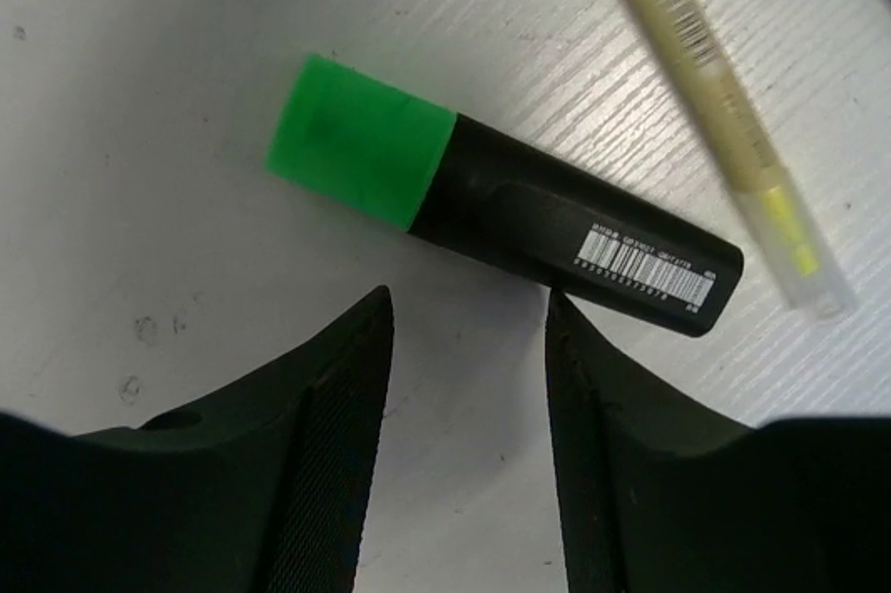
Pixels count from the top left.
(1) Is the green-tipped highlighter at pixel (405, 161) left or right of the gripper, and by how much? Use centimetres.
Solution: left: 1.1
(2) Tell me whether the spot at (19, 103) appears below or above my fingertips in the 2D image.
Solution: Above.
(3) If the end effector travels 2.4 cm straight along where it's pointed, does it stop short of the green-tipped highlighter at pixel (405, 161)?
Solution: No.
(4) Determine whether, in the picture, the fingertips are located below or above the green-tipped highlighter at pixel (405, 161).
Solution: Below.
